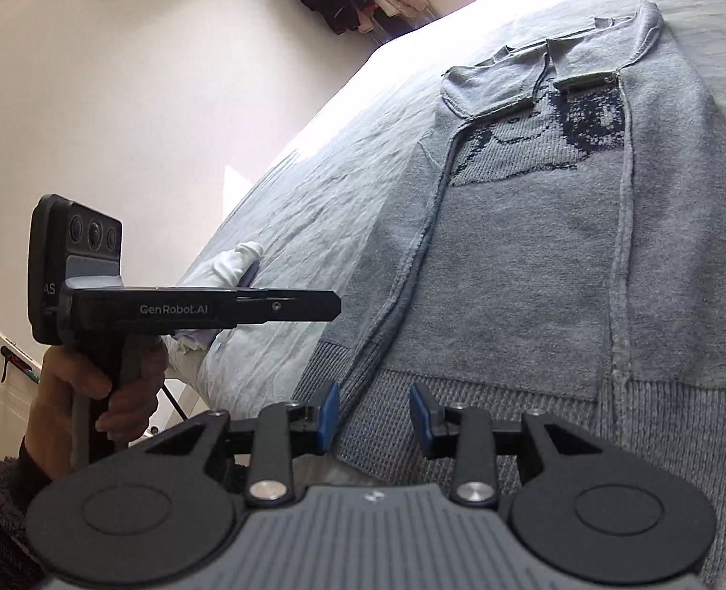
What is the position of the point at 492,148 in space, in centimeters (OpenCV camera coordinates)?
(10.5, -12.0, 25.4)

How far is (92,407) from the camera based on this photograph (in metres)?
0.15

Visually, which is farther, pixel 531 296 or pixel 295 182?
pixel 295 182

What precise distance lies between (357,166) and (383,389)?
0.38m

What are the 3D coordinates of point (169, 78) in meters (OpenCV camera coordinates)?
(-1.035, -1.154, 1.393)

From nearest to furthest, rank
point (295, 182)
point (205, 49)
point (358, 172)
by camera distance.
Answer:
point (358, 172), point (295, 182), point (205, 49)

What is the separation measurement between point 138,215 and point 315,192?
1318 millimetres

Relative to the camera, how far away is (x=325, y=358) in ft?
0.77

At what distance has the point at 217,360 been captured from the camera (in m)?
0.40

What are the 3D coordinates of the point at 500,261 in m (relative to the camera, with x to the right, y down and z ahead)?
(0.076, -0.019, 0.183)

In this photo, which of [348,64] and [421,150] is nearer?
[421,150]

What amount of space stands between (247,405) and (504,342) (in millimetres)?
224

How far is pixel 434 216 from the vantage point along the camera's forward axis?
249 mm

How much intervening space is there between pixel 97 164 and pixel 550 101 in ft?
5.87

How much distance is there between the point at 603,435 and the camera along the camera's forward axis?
9.1 cm

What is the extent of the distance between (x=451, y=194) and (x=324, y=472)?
0.21 m

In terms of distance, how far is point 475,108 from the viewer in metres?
0.31

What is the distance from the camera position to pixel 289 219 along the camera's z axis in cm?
54.3

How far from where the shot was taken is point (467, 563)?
3.8 centimetres

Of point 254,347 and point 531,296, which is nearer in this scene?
point 531,296

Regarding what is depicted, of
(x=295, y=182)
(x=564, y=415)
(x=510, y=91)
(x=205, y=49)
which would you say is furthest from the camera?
(x=205, y=49)

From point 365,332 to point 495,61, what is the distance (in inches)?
16.45

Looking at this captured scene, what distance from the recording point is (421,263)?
23.3 centimetres
